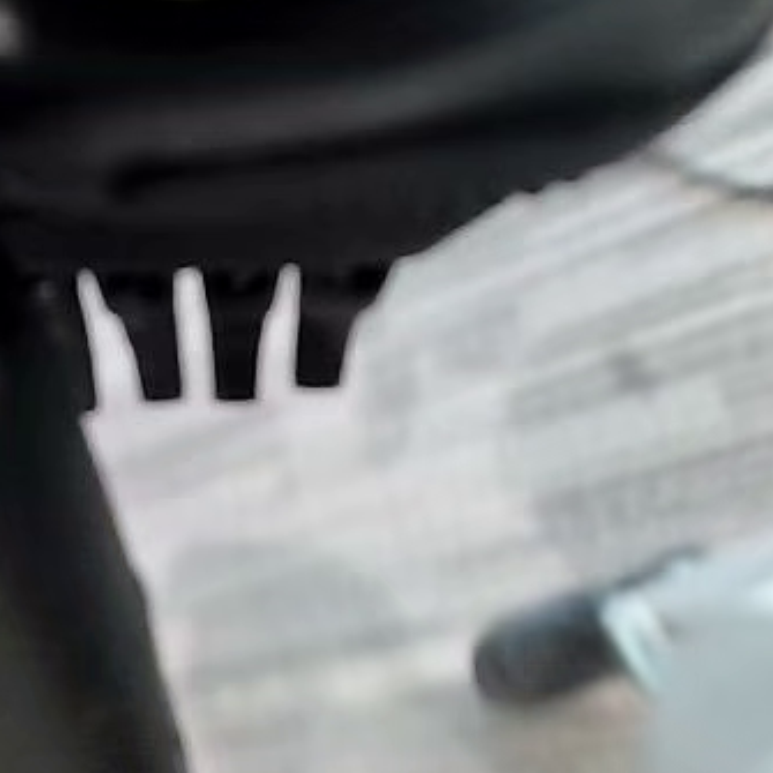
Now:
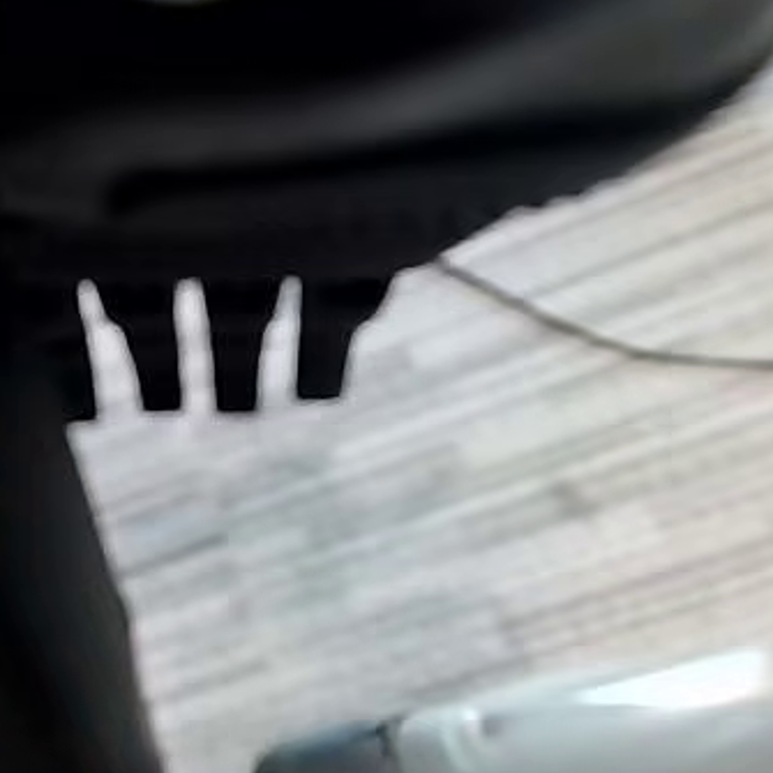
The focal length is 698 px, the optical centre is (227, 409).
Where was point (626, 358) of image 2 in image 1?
[728, 197]
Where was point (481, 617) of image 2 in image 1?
[519, 496]
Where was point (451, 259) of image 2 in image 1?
hidden
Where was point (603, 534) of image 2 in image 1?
[662, 408]
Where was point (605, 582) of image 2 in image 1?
[656, 458]
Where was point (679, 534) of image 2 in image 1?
[748, 409]
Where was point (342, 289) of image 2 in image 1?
on the gripper
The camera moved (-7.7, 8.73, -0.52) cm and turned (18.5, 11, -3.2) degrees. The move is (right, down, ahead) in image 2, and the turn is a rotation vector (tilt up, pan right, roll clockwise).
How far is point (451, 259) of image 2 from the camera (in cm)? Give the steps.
Same point in image 1: hidden, so can't triangulate
Depth ≈ 66.9 cm
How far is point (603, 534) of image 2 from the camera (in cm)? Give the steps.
Same point in image 1: (662, 408)
Lens distortion: small
Without the rotation = (662, 408) rotated by (-18.5, -11, 3.2) degrees = (505, 651)
Parallax in y = 651 − 534 = 117 px
Pixels from centre = 651 − 409 = 242 px
Depth = (focal length × move down − pixels from centre × move ahead) / parallax = (698 × 8.73 − 242 × (-0.52)) / 117 = (6093.54 − (-125.84)) / 117 = 6219.38 / 117 = 53.2 cm
